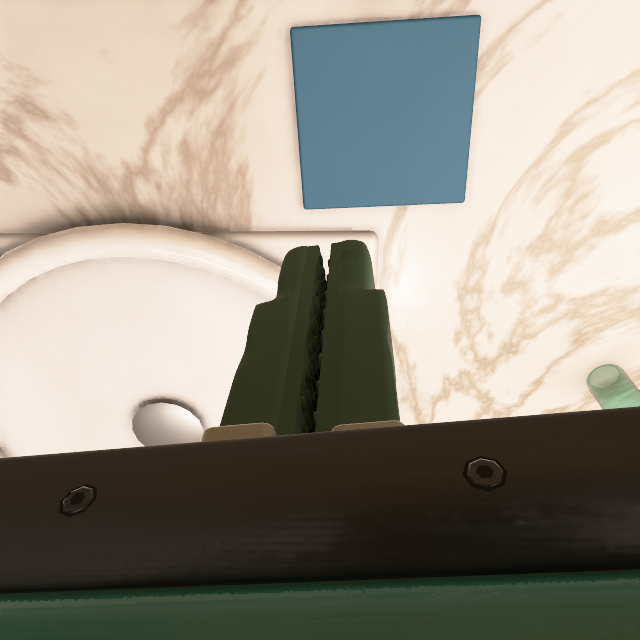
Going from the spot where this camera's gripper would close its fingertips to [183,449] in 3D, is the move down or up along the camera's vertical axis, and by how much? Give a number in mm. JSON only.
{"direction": "down", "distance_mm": 32}

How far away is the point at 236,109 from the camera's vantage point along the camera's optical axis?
324 mm

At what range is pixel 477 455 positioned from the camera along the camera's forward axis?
2.37 inches

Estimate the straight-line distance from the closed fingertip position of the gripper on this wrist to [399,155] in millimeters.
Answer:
206

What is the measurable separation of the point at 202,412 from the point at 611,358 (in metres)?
0.344

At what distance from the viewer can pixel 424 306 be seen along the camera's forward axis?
39.3cm

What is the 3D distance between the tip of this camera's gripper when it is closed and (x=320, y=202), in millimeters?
207

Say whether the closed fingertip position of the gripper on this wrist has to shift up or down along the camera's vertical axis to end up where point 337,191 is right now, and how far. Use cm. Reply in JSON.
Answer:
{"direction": "up", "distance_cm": 7.3}

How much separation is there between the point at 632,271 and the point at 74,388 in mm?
454

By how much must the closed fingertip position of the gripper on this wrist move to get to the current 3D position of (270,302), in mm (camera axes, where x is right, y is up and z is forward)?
(-15, -10, -29)

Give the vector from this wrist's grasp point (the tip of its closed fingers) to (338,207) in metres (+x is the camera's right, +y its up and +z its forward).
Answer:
(0.010, 0.063, 0.198)

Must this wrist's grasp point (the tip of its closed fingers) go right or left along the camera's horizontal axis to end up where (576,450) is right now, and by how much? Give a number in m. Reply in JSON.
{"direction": "right", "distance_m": 0.026}

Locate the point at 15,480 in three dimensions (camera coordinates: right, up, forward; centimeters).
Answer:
(-4.2, -2.2, 7.0)

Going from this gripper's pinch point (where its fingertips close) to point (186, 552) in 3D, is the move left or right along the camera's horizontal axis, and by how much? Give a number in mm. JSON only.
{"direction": "left", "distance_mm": 18}

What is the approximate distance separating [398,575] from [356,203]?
31.5 cm

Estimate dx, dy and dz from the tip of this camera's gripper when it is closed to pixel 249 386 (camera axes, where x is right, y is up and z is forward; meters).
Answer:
(-0.017, -0.027, -0.054)

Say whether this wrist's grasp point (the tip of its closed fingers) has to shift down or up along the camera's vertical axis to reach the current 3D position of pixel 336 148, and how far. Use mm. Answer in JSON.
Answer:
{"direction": "up", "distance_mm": 97}

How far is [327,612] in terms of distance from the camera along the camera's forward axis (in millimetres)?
48

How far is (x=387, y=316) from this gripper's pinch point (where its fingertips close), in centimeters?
4.5

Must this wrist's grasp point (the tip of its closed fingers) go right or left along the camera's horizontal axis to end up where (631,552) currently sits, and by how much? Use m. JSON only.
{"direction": "right", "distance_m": 0.026}
